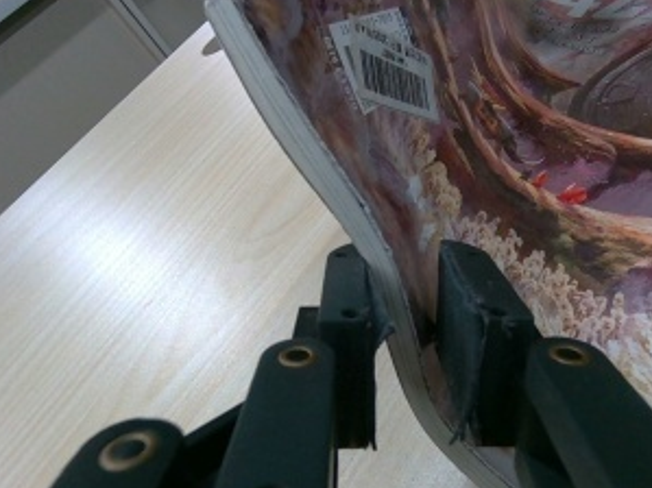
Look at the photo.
(1) Of point <83, 77> and point <273, 367>, is the latter farther from the camera?
Solution: Nope.
(2) I want to know how far point <83, 77> is from the magazine seen at <578, 157>. Give it in cm. Reply in plain English.
Solution: In the real scene, point <83, 77> and the magazine seen at <578, 157> are separated by 145.3 centimetres, point to point.
(3) How far does point <1, 105> lie from the point of view of this shot? Give it in cm. Reply in plain English.
Solution: Measured from the camera, point <1, 105> is 122.8 centimetres away.
(4) Which is farther away in this picture, the magazine seen at <578, 157> or point <186, 212>? Reply in plain English.
Solution: Between the magazine seen at <578, 157> and point <186, 212>, the object deeper in the scene is point <186, 212>.
